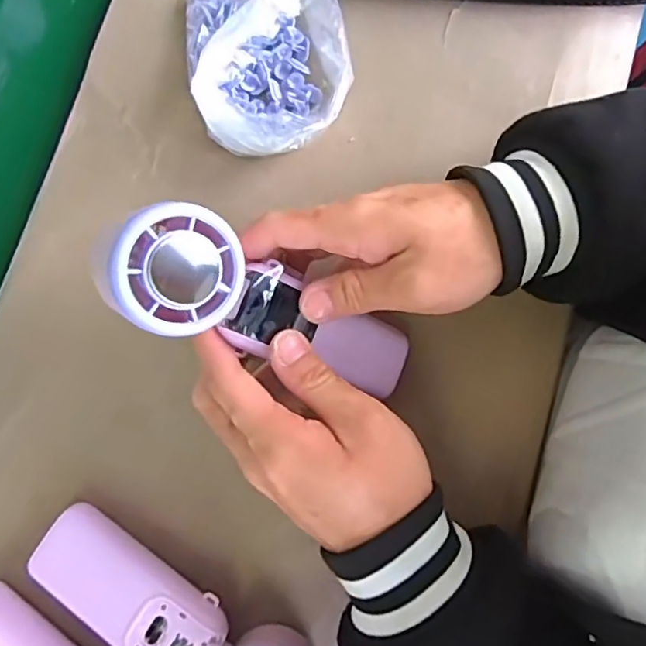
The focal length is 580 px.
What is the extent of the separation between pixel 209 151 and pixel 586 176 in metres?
0.224

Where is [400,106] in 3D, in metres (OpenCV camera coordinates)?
(0.050, -0.139, 0.359)

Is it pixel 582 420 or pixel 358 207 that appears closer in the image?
pixel 358 207

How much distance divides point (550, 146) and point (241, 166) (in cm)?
18.6

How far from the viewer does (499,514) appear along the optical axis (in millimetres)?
324

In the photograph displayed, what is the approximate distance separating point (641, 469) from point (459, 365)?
11.8cm

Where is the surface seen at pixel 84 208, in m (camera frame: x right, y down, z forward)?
(-0.144, -0.071, 0.354)

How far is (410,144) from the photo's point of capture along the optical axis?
35.6 centimetres

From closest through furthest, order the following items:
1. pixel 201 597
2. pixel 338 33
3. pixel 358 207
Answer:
pixel 358 207
pixel 201 597
pixel 338 33

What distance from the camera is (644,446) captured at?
0.856 ft

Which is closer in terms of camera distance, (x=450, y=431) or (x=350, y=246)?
(x=350, y=246)

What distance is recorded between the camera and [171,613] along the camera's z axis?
30.2 cm

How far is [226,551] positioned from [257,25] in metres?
0.307

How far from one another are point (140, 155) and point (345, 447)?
0.226 m

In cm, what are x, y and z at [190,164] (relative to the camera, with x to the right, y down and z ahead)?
(-8.2, -10.0, 36.1)

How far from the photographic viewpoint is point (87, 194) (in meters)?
0.355

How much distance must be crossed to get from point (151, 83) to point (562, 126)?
25.3 cm

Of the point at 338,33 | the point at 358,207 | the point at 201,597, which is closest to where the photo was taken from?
the point at 358,207

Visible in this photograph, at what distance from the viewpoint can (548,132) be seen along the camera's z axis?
10.40 inches

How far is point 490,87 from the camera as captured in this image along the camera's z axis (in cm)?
36.0

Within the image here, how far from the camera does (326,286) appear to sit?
0.906 ft

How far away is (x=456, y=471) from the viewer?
0.329 meters
